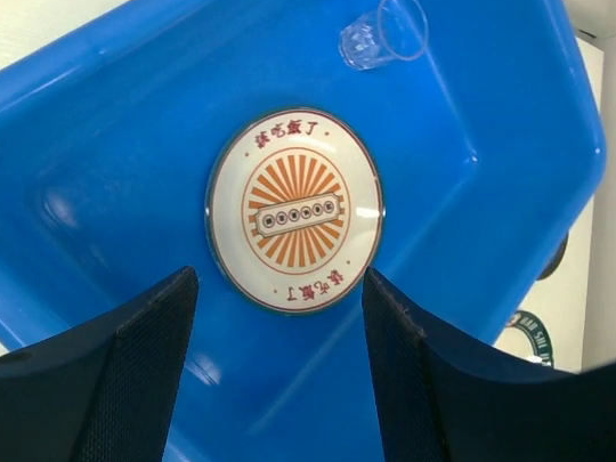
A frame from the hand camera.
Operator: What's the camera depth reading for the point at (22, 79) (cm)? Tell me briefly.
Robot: About 19.8 cm from the camera.
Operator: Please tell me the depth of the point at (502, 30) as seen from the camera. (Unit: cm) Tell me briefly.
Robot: Roughly 46.3 cm from the viewpoint.
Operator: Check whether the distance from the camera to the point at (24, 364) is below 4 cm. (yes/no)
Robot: no
